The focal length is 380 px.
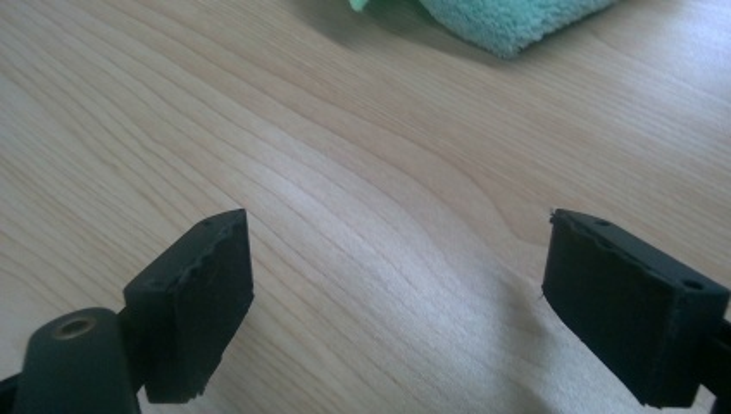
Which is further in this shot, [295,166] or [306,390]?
[295,166]

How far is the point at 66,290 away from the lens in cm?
12.7

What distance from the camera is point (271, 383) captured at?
109 millimetres

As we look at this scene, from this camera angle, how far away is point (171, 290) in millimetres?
62

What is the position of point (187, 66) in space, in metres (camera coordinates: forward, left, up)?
(0.177, 0.084, 0.066)

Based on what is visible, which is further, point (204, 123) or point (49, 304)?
point (204, 123)

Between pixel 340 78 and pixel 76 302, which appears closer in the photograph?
pixel 76 302

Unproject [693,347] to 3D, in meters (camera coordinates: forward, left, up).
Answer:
(0.061, -0.054, -0.023)

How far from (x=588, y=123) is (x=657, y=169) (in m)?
0.029

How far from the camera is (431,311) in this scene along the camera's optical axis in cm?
11.5

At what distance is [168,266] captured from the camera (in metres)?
0.068

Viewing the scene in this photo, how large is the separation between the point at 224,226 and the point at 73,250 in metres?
0.090

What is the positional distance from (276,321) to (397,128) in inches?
3.34

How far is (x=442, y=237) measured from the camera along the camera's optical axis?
0.126 meters

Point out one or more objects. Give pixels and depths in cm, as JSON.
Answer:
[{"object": "cloth", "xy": [509, 19], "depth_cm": 14.9}]

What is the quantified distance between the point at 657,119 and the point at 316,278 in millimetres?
142

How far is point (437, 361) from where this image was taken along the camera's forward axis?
108 millimetres

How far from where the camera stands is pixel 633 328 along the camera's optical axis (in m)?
0.067
